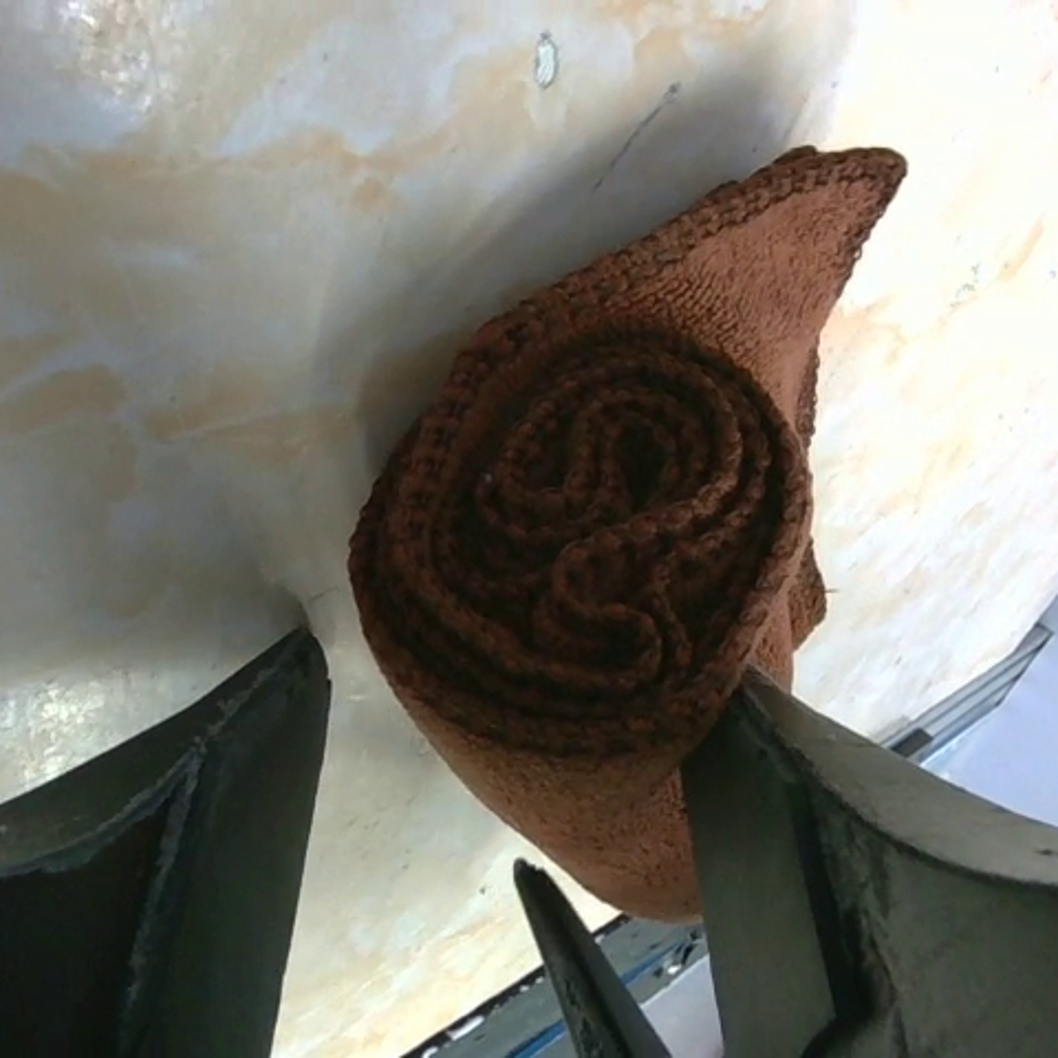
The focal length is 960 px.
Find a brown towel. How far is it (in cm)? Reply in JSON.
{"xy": [585, 560], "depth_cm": 12.5}
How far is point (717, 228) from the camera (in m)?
0.136
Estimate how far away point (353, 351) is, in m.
0.124
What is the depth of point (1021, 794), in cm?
77.0
